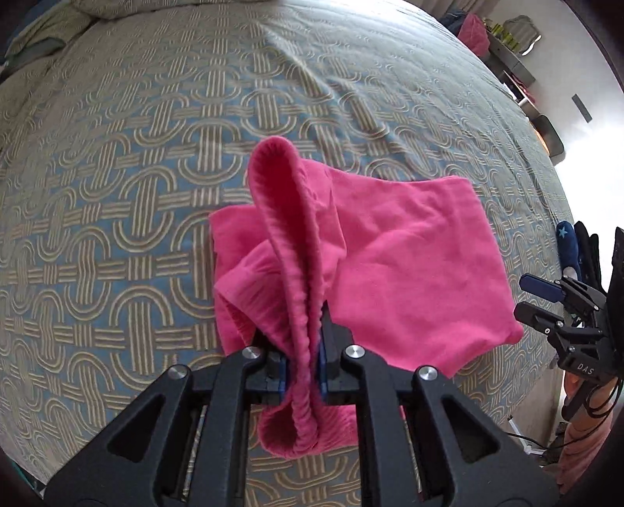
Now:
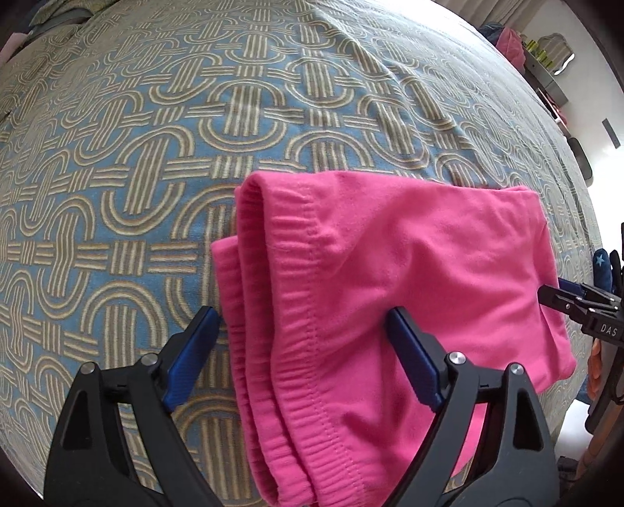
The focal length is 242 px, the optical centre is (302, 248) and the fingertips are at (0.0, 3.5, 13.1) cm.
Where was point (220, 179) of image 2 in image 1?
[199, 206]
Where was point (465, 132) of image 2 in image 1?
[398, 136]
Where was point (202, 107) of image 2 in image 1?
[179, 148]
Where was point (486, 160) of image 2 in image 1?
[418, 158]
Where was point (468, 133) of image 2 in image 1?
[402, 137]
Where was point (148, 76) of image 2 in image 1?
[130, 119]
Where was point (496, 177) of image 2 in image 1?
[426, 172]
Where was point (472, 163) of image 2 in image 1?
[401, 165]
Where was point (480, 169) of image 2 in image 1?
[409, 168]
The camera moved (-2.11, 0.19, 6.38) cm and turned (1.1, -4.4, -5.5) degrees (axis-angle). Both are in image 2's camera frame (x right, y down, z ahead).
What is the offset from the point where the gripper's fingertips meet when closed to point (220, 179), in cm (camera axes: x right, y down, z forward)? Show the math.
Same point in image 1: (199, 206)
Lens distortion: small
Without the rotation = (199, 206) rotated by (-1.1, 4.4, 5.5) degrees = (225, 203)
Disparity in y = 203 − 179 = 24 px
Pixels from centre = 203 − 248 = -45 px
Depth = (focal length × move down − pixels from centre × move ahead) / disparity = (242 × 0.19 − (-45) × 6.38) / 24 = (45.98 − (-287.1)) / 24 = 333.08 / 24 = 13.9 cm
Right of the camera ≈ -5.0 cm
Down from the camera ≈ -4.3 cm
Offset = (right, down, depth) − fingertips = (-5.0, -4.3, 13.9) − (0.0, 3.5, 13.1) = (-5.0, -7.8, 0.8) cm
Would closing now pinch that exact spot? no
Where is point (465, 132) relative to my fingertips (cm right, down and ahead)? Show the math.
Same point in image 1: (398, 136)
Lens distortion: too large to triangulate
Estimated depth ≈ 19.7 cm
Right of the camera ≈ 17.9 cm
Down from the camera ≈ -12.7 cm
Offset = (right, down, depth) − fingertips = (17.9, -12.7, 19.7) − (0.0, 3.5, 13.1) = (17.9, -16.2, 6.6) cm
Would closing now pinch that exact spot? no
